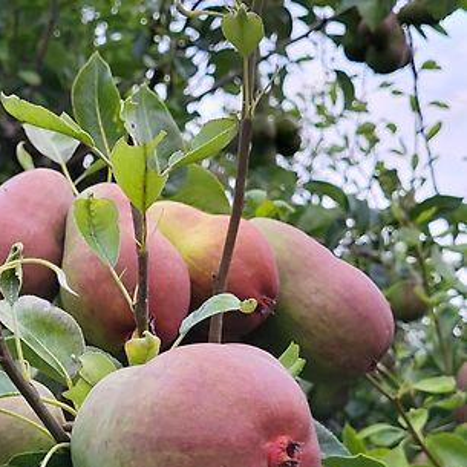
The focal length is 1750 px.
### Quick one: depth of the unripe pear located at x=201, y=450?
53.1cm

